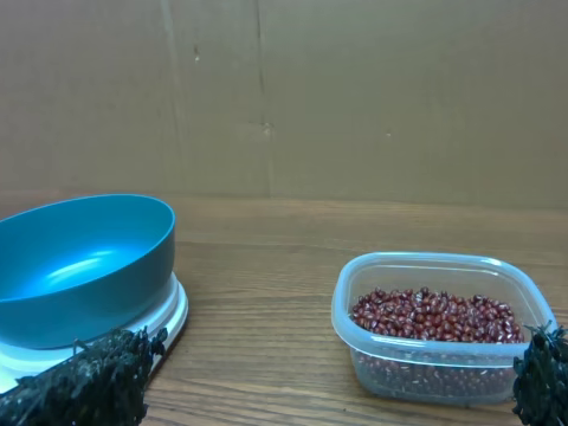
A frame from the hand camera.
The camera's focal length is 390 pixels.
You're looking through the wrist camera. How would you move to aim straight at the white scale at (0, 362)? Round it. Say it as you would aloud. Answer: left by twenty-six centimetres, down by fifteen centimetres
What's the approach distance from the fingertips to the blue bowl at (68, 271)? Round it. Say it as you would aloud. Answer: twenty-four centimetres
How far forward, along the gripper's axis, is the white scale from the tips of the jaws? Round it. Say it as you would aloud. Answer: fourteen centimetres
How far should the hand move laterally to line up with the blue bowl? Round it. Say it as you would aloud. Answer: left by twenty-seven centimetres
